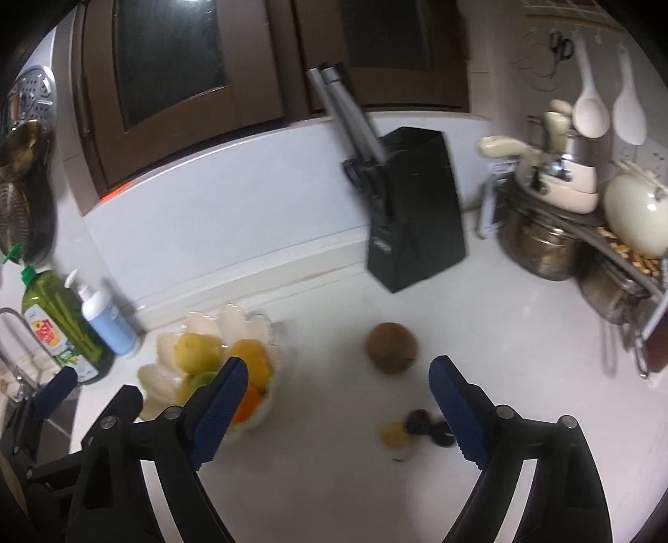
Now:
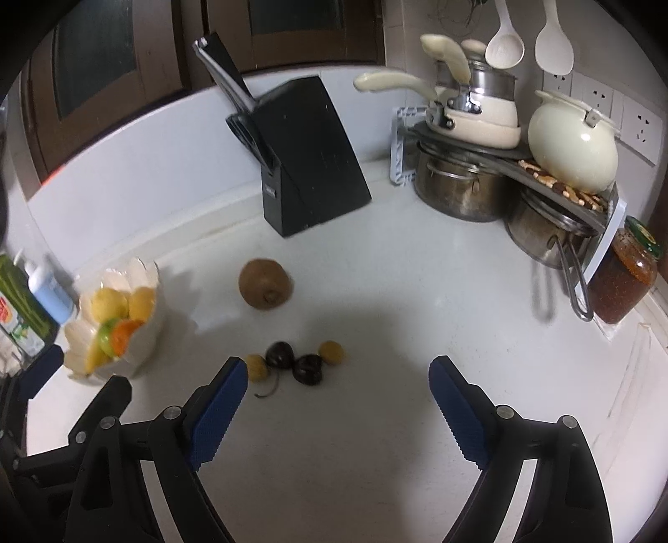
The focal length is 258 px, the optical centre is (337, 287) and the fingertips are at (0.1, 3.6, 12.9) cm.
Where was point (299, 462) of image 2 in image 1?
[436, 514]
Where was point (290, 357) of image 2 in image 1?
[429, 423]
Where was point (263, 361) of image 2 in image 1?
[402, 429]
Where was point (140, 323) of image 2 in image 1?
[263, 390]
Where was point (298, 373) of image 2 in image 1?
[438, 439]
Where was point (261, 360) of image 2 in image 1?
[401, 428]
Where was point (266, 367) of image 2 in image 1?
[407, 434]
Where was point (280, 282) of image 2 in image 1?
[412, 349]
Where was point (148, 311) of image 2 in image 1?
[264, 373]
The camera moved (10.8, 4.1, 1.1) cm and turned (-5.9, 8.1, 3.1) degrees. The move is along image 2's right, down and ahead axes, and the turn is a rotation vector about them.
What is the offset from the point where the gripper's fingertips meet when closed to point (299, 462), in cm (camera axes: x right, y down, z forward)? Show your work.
Match in image 1: (436, 514)
Lens distortion: too large to triangulate
Depth by eye ≈ 17.5 cm
Right of the camera ≈ -3.1 cm
Down from the camera ≈ 14.4 cm
From the fingertips = (right, down, depth) − fingertips = (-3.1, 14.4, 17.5) − (0.1, 3.6, 12.9) = (-3.2, 10.8, 4.6) cm
Between the fingers? no
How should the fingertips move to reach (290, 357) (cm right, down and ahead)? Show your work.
Match in image 1: (429, 423)
Lens distortion: too large to triangulate
Depth by eye ≈ 23.0 cm
Right of the camera ≈ -4.4 cm
Down from the camera ≈ 6.5 cm
From the fingertips = (right, down, depth) − fingertips = (-4.4, 6.5, 23.0) − (0.1, 3.6, 12.9) = (-4.5, 2.9, 10.1) cm
Between the fingers? no
